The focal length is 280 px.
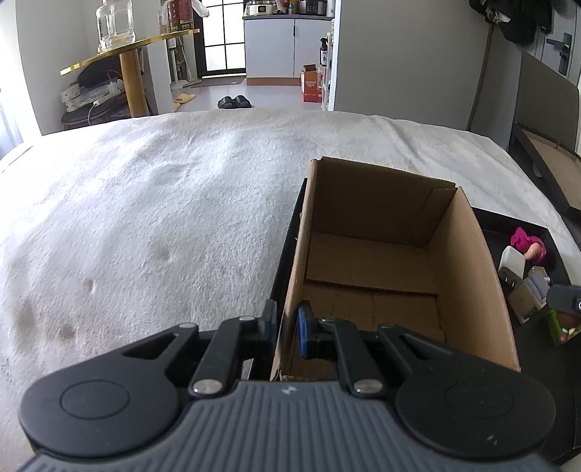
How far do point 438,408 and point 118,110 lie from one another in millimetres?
1576

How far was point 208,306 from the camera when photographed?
0.797ft

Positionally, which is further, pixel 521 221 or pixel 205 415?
pixel 521 221

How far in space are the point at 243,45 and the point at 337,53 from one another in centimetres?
191.6

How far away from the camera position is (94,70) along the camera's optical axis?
3.535 feet

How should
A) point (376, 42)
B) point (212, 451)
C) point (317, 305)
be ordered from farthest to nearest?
point (376, 42)
point (317, 305)
point (212, 451)

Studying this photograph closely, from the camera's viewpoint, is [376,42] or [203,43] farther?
[203,43]

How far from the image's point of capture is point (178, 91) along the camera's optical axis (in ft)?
8.050

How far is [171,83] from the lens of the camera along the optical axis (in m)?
2.566

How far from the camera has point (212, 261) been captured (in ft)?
0.933

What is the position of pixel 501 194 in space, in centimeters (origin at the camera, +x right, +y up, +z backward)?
(41.5, 8.2, -41.3)

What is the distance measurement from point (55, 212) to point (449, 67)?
73.18 inches

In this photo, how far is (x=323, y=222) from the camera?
27.8 cm

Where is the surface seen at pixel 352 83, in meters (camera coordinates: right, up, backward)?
(0.359, 0.876, -1.369)

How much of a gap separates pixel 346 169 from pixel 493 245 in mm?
258

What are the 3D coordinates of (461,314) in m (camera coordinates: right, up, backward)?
(0.141, -0.064, -0.185)

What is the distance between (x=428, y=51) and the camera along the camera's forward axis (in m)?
1.143

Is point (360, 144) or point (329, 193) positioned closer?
point (329, 193)

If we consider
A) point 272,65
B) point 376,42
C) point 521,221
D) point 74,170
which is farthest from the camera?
point 272,65

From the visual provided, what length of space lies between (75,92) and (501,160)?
1935 mm

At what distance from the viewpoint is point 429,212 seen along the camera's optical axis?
0.245 m

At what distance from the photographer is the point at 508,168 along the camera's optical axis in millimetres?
482

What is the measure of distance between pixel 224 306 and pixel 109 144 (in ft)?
1.925
